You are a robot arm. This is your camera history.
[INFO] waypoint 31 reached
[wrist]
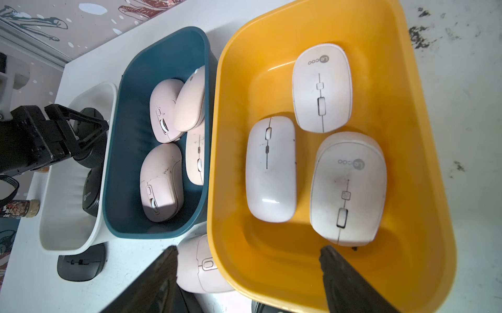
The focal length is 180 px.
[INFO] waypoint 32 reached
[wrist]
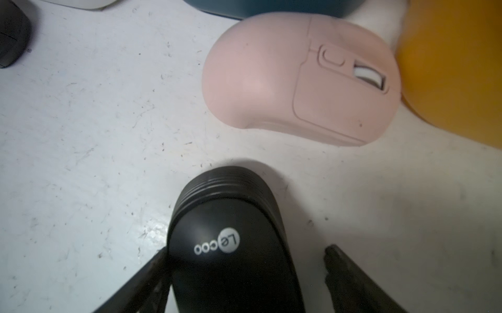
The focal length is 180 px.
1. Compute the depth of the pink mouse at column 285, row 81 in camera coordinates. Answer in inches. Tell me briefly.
Depth: 3.1 inches.
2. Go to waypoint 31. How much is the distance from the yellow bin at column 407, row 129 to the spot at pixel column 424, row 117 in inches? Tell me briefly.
About 0.6 inches.
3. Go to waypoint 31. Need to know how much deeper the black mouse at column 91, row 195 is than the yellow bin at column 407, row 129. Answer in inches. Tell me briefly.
6.5 inches more distance.
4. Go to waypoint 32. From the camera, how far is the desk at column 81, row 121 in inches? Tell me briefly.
Roughly 5.0 inches.
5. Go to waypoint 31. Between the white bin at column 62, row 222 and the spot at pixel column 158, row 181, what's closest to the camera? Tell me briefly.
The spot at pixel column 158, row 181, I think.
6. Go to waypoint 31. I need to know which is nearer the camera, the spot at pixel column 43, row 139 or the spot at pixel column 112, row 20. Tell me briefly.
The spot at pixel column 43, row 139, I think.
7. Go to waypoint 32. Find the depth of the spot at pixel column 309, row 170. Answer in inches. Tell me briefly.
Approximately 4.1 inches.
